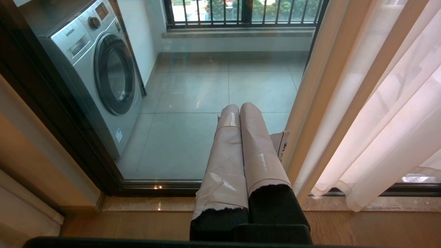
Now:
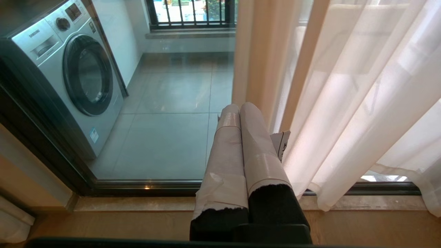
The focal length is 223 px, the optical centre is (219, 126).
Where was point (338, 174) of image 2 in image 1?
[371, 174]
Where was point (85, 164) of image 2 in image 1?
[114, 163]
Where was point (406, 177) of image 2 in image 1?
[434, 178]
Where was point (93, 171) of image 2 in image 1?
[120, 170]
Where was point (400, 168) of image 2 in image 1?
[430, 168]
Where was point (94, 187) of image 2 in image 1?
[121, 186]
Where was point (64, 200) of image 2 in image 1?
[93, 200]
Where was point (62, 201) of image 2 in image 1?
[92, 200]
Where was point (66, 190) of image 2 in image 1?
[95, 190]
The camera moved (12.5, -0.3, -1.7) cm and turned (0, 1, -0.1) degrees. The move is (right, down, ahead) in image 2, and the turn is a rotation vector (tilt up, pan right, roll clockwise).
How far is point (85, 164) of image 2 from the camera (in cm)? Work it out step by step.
In image 1: (114, 163)
Lens distortion: small
With the camera's turn undone = (114, 163) rotated by (0, -1, 0.1) degrees = (109, 163)
Disparity in x = 109 - 85 = 24 px
Pixels from centre = 109 - 219 = -110 px
Depth = (focal length * move right - pixels from centre * move ahead) / disparity = (223 * 12.5 - (-110) * (-1.7)) / 24 = (2787.5 - 187) / 24 = 2600.5 / 24 = 108.4 cm
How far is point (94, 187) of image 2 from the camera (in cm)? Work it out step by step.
In image 1: (121, 186)
Lens distortion: small
With the camera's turn undone = (121, 186) rotated by (0, -1, 0.1) degrees = (116, 186)
Disparity in x = 116 - 94 = 22 px
Pixels from centre = 116 - 219 = -103 px
Depth = (focal length * move right - pixels from centre * move ahead) / disparity = (223 * 12.5 - (-103) * (-1.7)) / 22 = (2787.5 - 175.1) / 22 = 2612.4 / 22 = 118.7 cm
